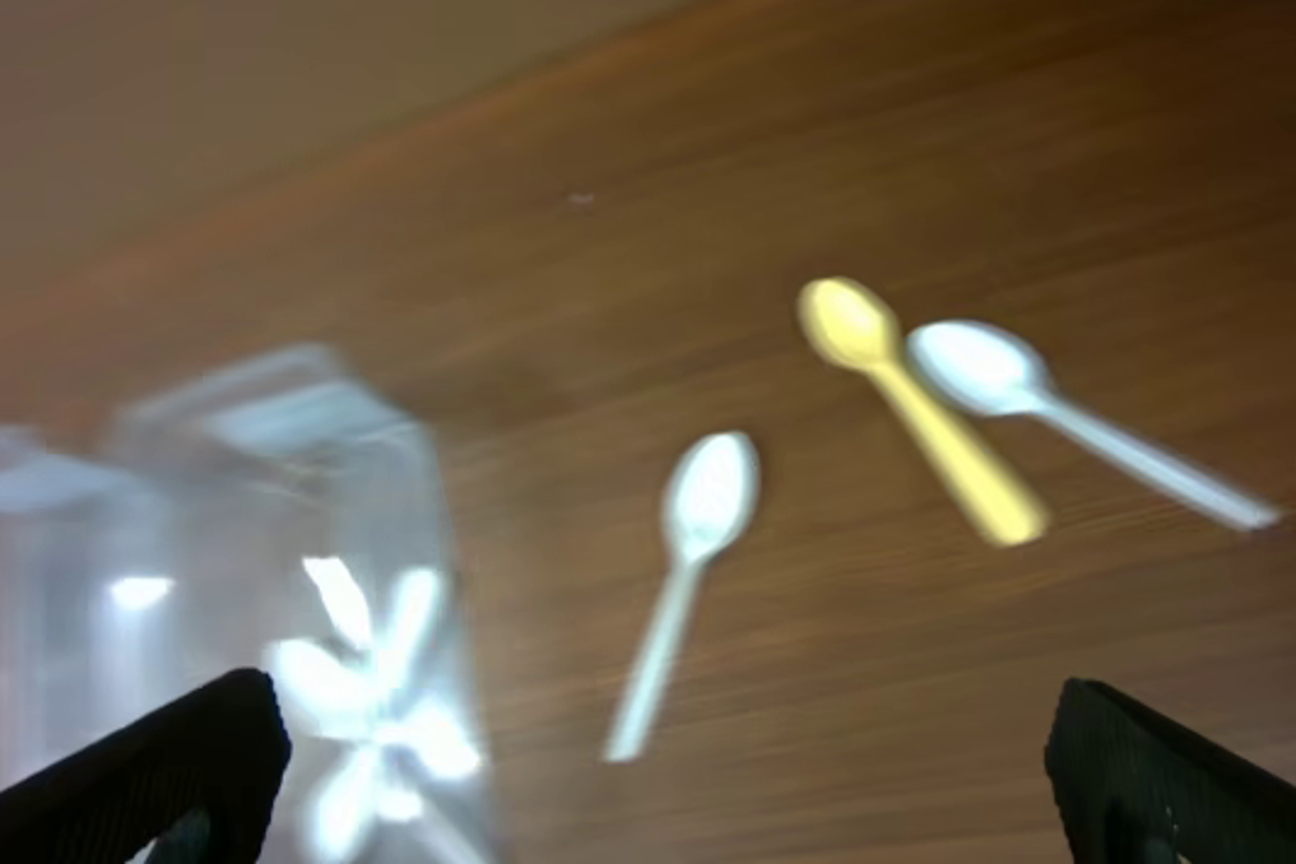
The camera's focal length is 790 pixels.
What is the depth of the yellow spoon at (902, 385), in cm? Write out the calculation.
Actual size ≈ 17.0 cm
Edges: (810, 283), (1039, 536)
Size in the image = √((1039 - 810)² + (536 - 283)²) = 341 px
Depth = focal length × actual size / size in the image = 790 × 17.0 / 341 = 39.4 cm
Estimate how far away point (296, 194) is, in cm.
53.5
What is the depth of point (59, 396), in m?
0.54
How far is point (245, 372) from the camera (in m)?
0.38
